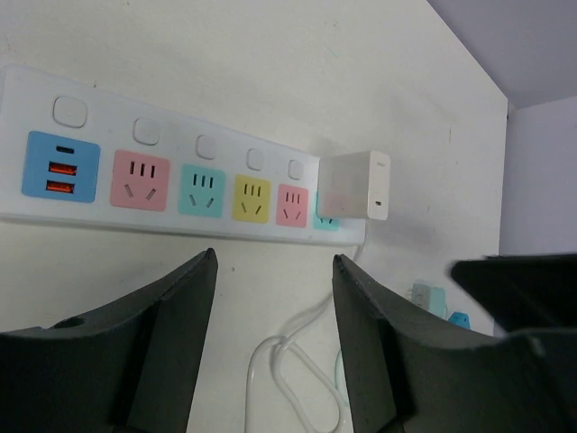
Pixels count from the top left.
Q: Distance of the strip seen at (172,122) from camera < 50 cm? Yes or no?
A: yes
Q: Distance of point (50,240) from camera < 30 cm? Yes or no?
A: yes
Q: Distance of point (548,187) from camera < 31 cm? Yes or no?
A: no
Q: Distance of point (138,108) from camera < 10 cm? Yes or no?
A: no
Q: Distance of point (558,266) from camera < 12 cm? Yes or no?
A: no
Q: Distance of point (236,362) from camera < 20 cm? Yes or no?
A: no
